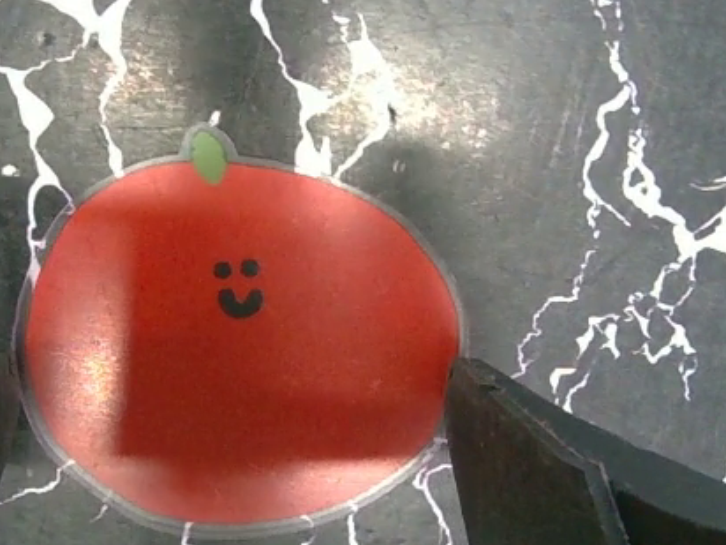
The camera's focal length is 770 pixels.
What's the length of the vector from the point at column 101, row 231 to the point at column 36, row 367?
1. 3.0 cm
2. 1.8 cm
1.

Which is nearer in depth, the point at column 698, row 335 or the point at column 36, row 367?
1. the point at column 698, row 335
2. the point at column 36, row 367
2.

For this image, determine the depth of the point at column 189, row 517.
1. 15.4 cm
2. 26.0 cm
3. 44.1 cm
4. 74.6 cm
1.

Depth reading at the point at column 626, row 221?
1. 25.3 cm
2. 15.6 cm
2.

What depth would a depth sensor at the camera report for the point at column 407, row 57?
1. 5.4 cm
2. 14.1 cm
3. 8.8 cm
2.

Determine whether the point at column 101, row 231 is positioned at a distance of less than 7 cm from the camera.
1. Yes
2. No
2.

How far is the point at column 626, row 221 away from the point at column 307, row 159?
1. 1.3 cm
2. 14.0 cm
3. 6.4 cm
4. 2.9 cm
3.

